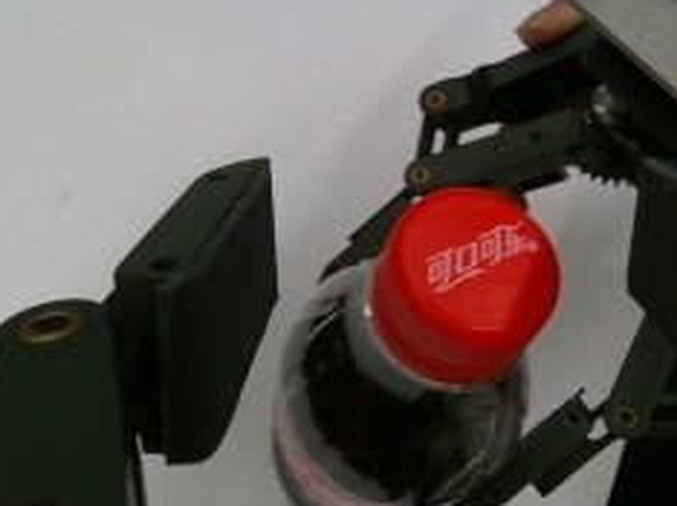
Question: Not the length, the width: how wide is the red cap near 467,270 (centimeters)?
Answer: roughly 3.0 cm

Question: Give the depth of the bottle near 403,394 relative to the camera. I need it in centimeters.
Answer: roughly 12.7 cm

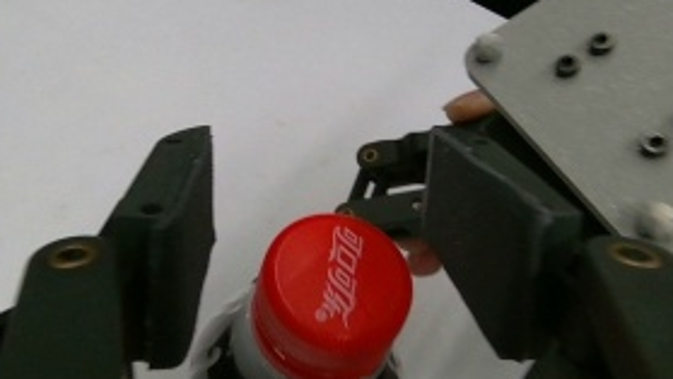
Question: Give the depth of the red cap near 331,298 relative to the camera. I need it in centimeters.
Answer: roughly 10.4 cm

